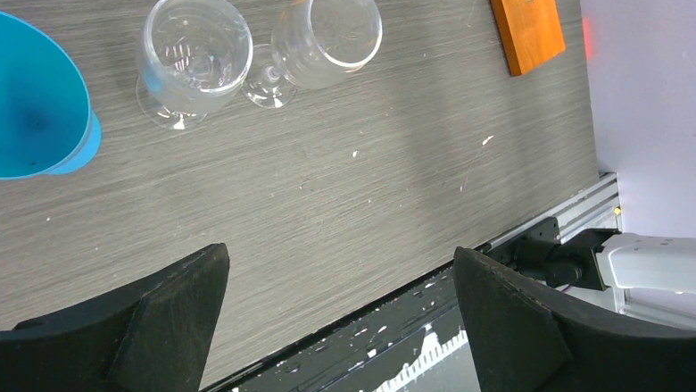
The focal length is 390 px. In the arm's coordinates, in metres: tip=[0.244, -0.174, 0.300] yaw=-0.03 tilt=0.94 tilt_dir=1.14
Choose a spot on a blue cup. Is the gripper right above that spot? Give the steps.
Blue cup: at (35, 131)
Going straight down, the gripper lands at: (210, 213)
Offset right in the picture ≈ -0.137 m
Offset up in the picture ≈ 0.069 m
Picture right, in the arm's axes = (cos(yaw), sin(yaw)) = (cos(-0.03), sin(-0.03)) = (1.000, -0.030)
Picture up, in the arm's axes = (-sin(yaw), cos(yaw)) = (0.030, 1.000)
Move = offset right × picture right + offset up × picture up = -0.137 × (1.000, -0.030) + 0.069 × (0.030, 1.000) = (-0.135, 0.073) m
Target = tip + move = (0.244, -0.174) + (-0.135, 0.073) = (0.109, -0.101) m
Length of the move = √((-0.135)² + 0.073²) = 0.153 m
Lined up (within 0.02 m)? 0.153 ≥ 0.02, so no
